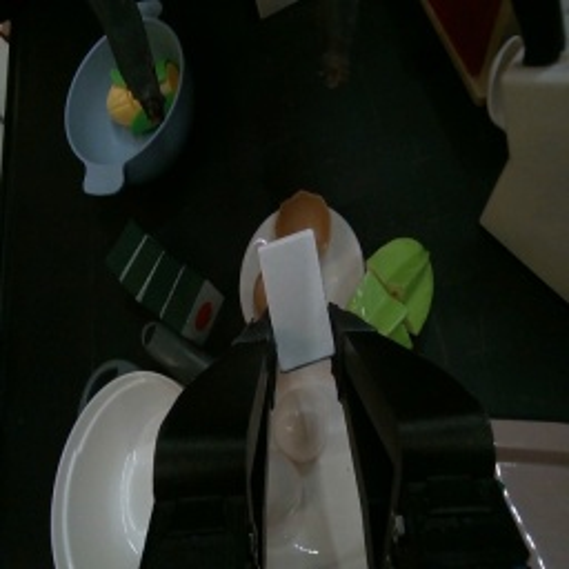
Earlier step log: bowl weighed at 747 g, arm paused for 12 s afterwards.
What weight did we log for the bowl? The bowl was logged at 747 g.
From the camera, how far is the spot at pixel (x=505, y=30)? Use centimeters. 24.6 cm
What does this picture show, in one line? A wrist-camera view of a black gripper holding a white rectangular piece above a dark table with bowls, eggshells and colourful items.
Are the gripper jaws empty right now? No, they're holding something.
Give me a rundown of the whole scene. A black gripper is holding a white rectangular object over a dark tabletop. Below it is a white dish with brown eggshell pieces, with a bright green item to its right and a dark green striped item with a red dot to its left. There's also a blue bowl with yellow and green pieces at the upper left and a white bowl at the lower left.
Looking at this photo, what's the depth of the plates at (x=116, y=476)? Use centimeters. 25.4 cm
